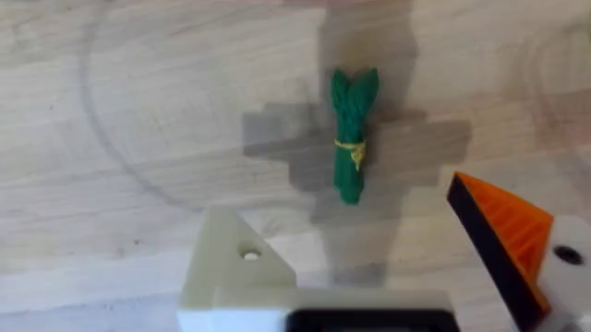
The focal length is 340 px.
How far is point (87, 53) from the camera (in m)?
0.252
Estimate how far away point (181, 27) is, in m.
0.244
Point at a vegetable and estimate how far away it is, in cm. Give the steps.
Pixel: (352, 136)
Opposite edges: (354, 75), (354, 204)
Apparent span = 204 - 75 = 129 px
Actual span: about 10.1 cm
Distance from the camera = focal length * actual span / apparent span = 340 * 10.1 / 129 = 26.6 cm
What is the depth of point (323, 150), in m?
0.280
